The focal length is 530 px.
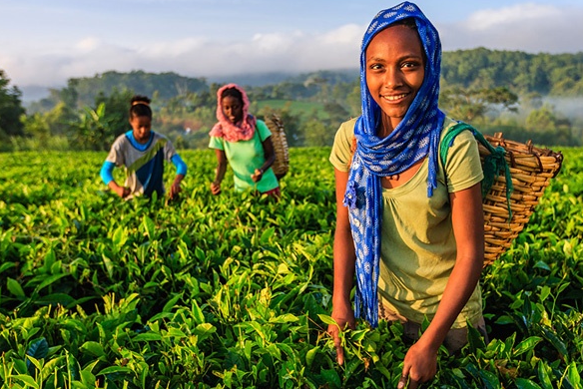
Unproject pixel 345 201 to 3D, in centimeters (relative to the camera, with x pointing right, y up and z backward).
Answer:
(21, -3, -200)

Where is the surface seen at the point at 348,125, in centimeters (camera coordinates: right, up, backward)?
(22, 27, -205)

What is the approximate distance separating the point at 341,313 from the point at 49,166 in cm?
1264

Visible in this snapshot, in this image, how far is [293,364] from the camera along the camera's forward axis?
1.87 m

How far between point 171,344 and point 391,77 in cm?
136

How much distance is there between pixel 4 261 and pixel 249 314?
85.1 inches

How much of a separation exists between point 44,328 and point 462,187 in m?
1.97

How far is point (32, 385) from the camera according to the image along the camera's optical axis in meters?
1.87

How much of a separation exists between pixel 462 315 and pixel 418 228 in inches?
16.6

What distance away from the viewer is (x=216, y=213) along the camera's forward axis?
4.48 m

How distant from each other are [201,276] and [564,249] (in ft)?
7.63

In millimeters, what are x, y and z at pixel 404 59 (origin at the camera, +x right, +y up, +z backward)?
(373, 446, -1730)

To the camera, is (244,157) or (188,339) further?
(244,157)

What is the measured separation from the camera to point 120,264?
136 inches

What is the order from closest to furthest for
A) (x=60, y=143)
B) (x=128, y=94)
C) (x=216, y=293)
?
(x=216, y=293), (x=60, y=143), (x=128, y=94)

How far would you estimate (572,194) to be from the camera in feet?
18.8

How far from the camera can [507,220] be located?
2.09 metres

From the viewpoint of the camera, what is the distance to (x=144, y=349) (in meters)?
2.08

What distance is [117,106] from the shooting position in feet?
175

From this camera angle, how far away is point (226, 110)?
489cm

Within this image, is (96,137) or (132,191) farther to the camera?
(96,137)

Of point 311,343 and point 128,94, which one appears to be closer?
point 311,343

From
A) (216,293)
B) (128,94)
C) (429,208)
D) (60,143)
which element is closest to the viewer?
(429,208)
